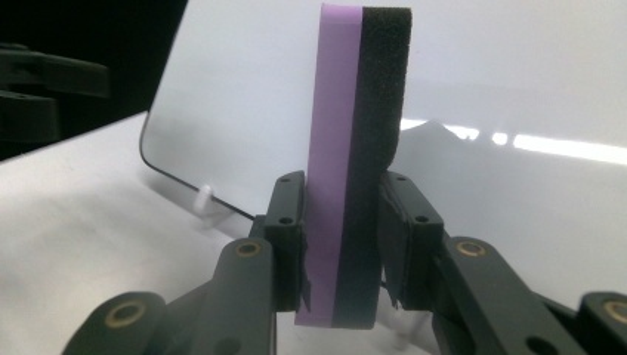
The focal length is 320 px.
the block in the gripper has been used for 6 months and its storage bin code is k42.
Would you say pixel (329, 79) lies more than 8 in from where the camera is?

No.

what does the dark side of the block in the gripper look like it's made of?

foam or felt

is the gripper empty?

no, it's holding a two-toned block.

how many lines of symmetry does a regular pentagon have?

a regular pentagon has five lines of symmetry.

What's the camera's distance to the eraser seen at (355, 148)? Give it in inches.

3.5 in.

how much behind the board seen at (519, 89) is pixel (203, 43)
Give it in inches.

5.5 in.

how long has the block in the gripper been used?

6 months

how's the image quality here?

it's a bit soft and grainy, with a bright glare reflected on the shiny white panel.

